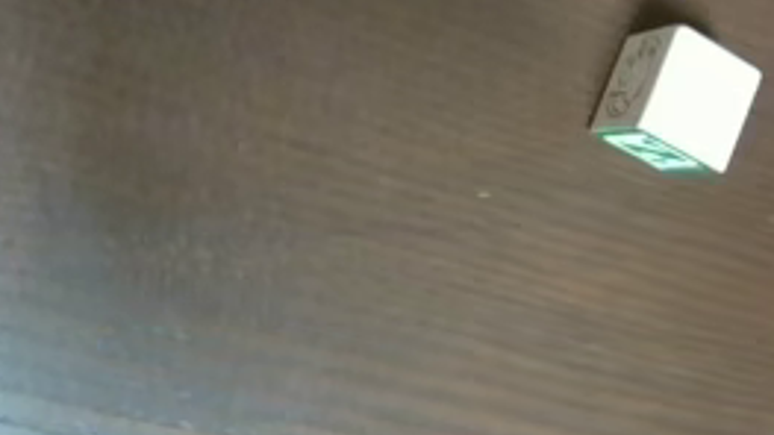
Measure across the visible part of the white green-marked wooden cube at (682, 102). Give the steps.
True size ≈ 3.9 cm
Opposite edges: (612, 72), (739, 126)
Apparent size = √((739 - 612)² + (126 - 72)²) = 138 px
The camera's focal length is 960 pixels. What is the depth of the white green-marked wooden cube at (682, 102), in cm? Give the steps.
Depth = focal length × true size / apparent size = 960 × 3.9 / 138 = 27.1 cm
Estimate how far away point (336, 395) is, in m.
0.26
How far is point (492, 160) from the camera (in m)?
0.27
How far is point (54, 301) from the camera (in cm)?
22.7
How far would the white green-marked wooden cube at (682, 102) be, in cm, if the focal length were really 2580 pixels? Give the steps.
Depth = focal length × true size / apparent size = 2580 × 3.9 / 138 = 72.9 cm
